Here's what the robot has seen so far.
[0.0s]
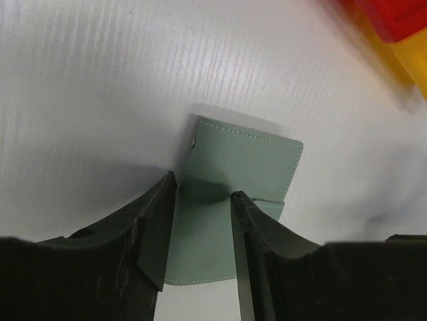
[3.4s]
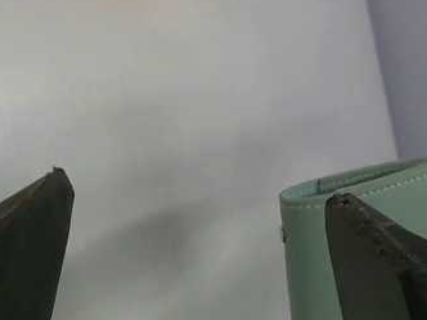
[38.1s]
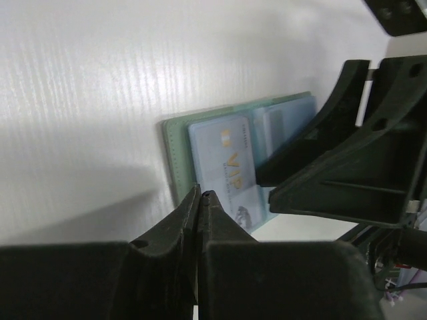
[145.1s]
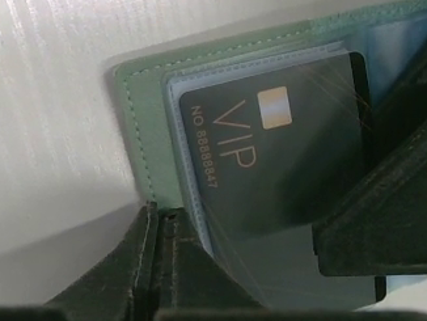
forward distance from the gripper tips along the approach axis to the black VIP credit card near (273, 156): 1.6cm
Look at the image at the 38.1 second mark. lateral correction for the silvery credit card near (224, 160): right
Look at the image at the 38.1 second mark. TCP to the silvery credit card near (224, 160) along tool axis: 4.2cm
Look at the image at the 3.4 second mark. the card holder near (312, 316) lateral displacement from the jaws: 4.1cm right
